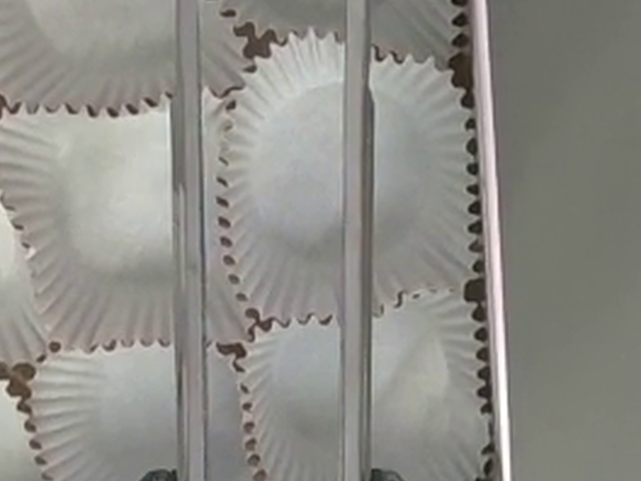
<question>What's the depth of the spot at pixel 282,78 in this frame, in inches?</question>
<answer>9.1 inches</answer>
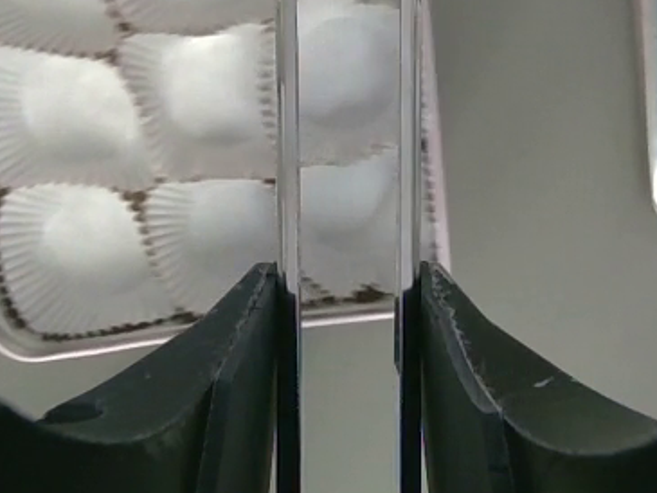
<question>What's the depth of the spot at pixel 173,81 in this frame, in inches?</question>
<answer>10.7 inches</answer>
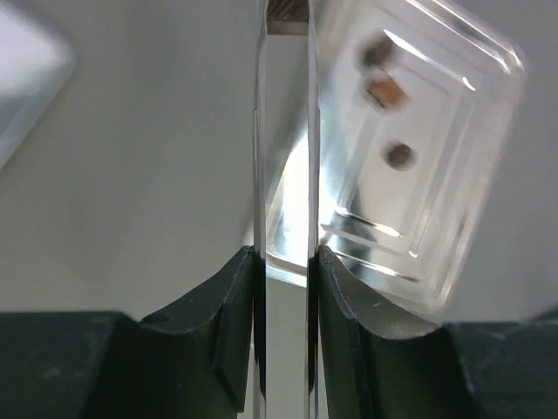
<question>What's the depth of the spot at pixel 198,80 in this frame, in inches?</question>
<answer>12.4 inches</answer>
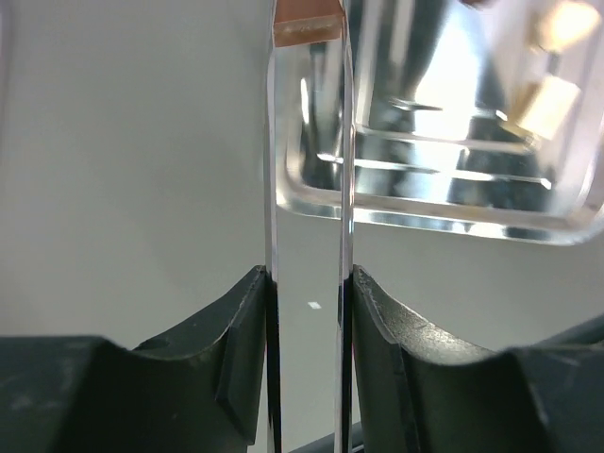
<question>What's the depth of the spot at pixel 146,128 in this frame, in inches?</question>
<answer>11.0 inches</answer>
